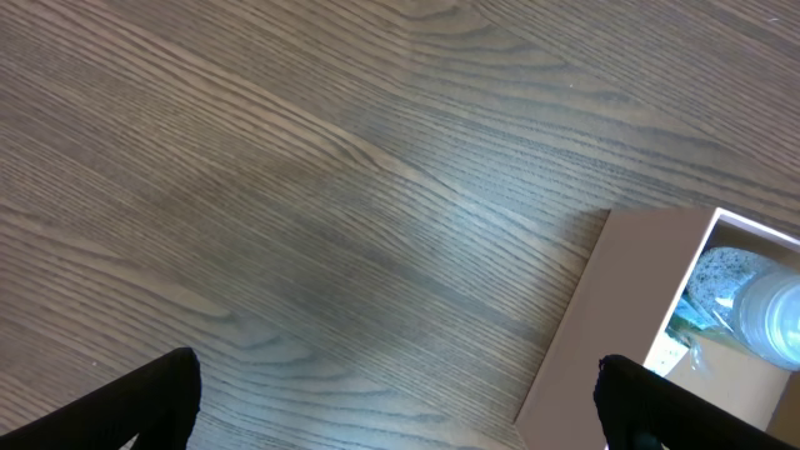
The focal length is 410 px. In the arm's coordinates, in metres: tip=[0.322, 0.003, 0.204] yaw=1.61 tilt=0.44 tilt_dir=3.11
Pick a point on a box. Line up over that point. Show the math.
Box: pixel (654, 241)
Spot straight below the gripper: (391, 267)
Offset right in the image ≈ 0.160 m
Offset up in the image ≈ 0.023 m
Image right, in the arm's axes = (cos(yaw), sin(yaw)) = (cos(1.61), sin(1.61)) = (-0.039, 0.999)
Image up, in the arm's axes = (-sin(yaw), cos(yaw)) = (-0.999, -0.039)
Move = offset right × image right + offset up × image up = 0.160 × (-0.039, 0.999) + 0.023 × (-0.999, -0.039) = (-0.029, 0.159) m
Target = tip + move = (0.322, 0.003) + (-0.029, 0.159) = (0.293, 0.162) m
Distance to move = √((-0.029)² + 0.159²) = 0.162 m
Lined up before moving (within 0.02 m)? 0.162 ≥ 0.02, so no
